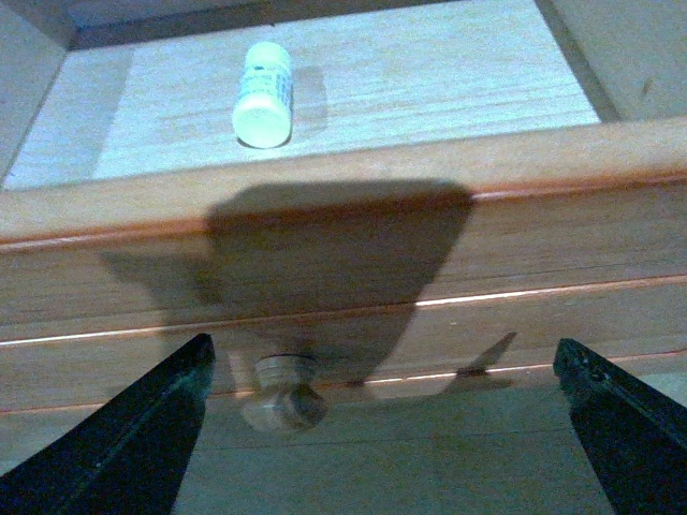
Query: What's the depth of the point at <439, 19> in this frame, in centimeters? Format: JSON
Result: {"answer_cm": 26.2}
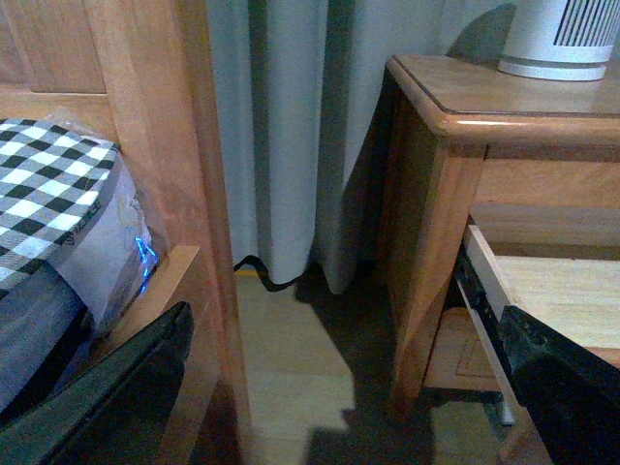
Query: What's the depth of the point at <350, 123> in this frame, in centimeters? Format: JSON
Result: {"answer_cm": 67.2}
